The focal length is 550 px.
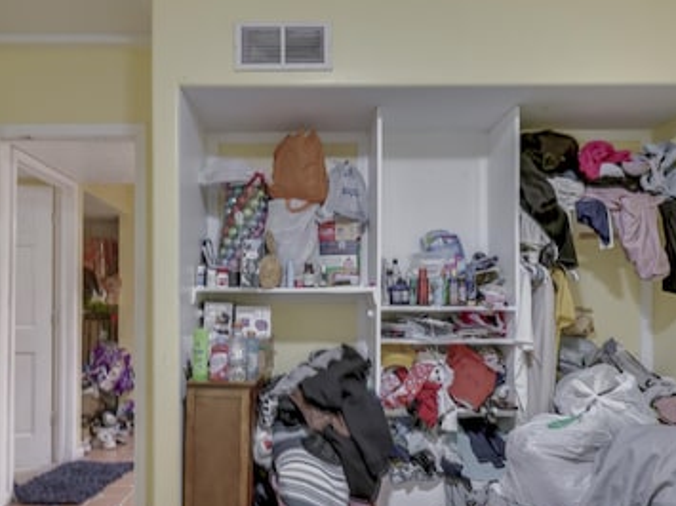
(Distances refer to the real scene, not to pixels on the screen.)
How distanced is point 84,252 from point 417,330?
3.83m

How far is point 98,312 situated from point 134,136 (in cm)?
275

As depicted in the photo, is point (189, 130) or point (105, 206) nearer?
point (189, 130)

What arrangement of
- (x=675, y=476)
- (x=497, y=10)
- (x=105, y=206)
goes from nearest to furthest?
1. (x=675, y=476)
2. (x=497, y=10)
3. (x=105, y=206)

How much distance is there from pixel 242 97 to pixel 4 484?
2.56 metres

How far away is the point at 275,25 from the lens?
2.34 m

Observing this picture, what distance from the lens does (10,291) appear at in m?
2.95

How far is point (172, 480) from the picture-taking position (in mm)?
2186

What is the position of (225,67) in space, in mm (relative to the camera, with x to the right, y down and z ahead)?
(-482, -766, 2307)

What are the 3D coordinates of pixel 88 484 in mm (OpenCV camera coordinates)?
(-1646, 1524, 3295)

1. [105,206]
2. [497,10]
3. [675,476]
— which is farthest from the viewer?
[105,206]

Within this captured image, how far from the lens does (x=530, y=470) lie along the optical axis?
2.35 metres

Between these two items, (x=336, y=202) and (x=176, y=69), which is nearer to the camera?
(x=176, y=69)

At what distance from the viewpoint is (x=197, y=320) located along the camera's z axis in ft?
8.52

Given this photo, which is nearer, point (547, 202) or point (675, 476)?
point (675, 476)

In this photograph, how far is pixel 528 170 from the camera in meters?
2.80

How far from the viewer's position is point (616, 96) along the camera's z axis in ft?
8.76

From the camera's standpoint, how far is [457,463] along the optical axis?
8.38 ft

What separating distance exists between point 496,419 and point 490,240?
91 cm

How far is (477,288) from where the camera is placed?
2822 millimetres

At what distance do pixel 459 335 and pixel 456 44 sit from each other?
4.22ft

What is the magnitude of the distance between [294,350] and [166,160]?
122cm

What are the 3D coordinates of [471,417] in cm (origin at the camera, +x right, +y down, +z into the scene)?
(64, 83, 278)
